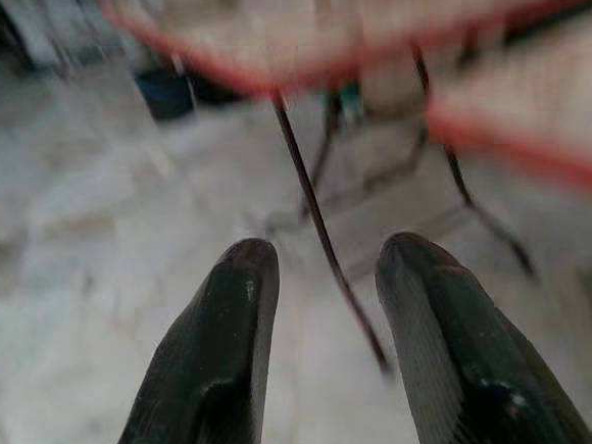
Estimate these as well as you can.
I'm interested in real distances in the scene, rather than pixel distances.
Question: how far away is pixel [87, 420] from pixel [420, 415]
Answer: The distance from pixel [420, 415] to pixel [87, 420] is 104.9 centimetres.

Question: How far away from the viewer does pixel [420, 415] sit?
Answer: The picture puts pixel [420, 415] at a depth of 7.0 centimetres.

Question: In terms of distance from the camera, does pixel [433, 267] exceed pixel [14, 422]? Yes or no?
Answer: no

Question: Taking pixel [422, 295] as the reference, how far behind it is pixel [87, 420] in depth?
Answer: Depth-wise, pixel [87, 420] exceeds pixel [422, 295] by 83.7 centimetres.

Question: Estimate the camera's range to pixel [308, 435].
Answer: The estimated depth of pixel [308, 435] from the camera is 82.3 centimetres.

